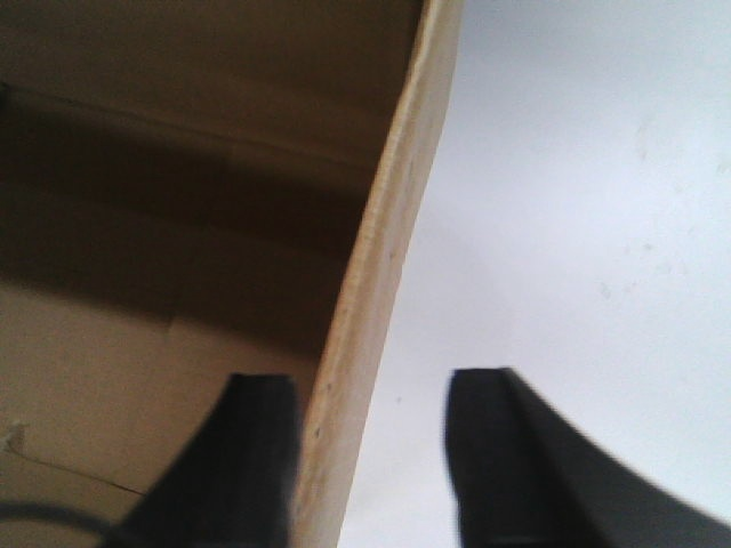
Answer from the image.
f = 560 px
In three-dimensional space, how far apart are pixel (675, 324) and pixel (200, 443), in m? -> 0.420
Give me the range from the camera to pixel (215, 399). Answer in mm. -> 335
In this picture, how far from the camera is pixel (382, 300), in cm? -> 22.2
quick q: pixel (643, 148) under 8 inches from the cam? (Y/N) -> N
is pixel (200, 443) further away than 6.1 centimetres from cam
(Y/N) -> Y
